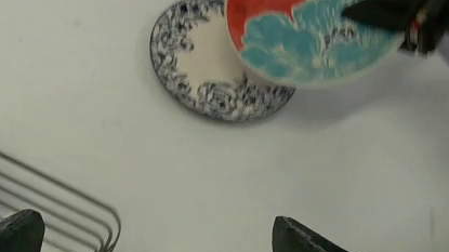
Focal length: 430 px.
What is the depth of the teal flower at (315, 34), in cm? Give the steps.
Physical span ≈ 10.3 cm
Opposite edges: (300, 4), (337, 78)
Apparent span = sqrt((337 - 300)^2 + (78 - 4)^2) = 83 px
Depth = focal length * physical span / apparent span = 430 * 10.3 / 83 = 53.4 cm
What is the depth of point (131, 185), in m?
0.52
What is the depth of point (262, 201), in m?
0.54
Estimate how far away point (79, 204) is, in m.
0.50
